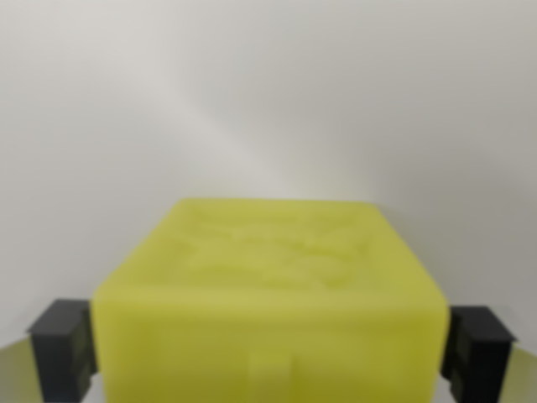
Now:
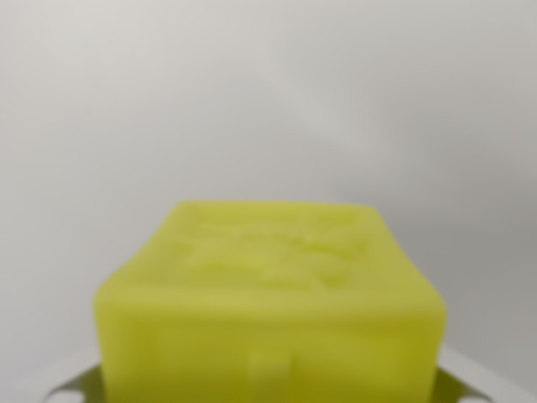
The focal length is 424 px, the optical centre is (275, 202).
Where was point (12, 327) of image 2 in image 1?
out of view
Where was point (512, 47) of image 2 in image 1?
out of view
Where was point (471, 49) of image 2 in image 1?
out of view
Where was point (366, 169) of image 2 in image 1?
[458, 249]
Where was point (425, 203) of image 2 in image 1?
out of view
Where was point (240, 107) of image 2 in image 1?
[213, 133]
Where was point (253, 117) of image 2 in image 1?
[240, 154]
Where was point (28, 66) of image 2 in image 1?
out of view
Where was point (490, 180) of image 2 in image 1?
out of view
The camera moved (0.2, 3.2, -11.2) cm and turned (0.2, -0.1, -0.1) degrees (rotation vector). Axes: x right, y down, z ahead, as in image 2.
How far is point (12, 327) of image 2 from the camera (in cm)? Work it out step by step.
In image 1: out of view, so can't triangulate
Estimated depth ≈ 25.9 cm
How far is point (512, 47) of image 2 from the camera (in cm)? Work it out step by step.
In image 1: out of view, so can't triangulate
Estimated depth ≈ 21.8 cm
